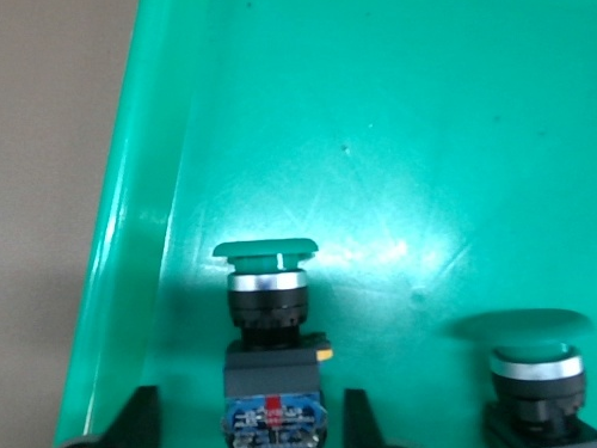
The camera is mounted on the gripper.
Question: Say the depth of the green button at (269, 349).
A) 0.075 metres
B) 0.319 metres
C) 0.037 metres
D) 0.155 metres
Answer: D

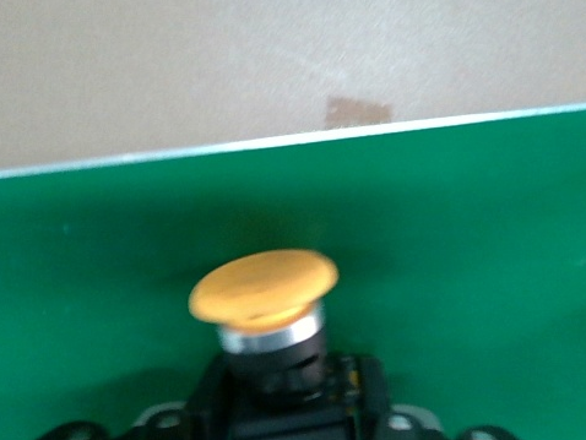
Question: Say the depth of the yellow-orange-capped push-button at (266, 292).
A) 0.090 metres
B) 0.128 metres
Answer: B

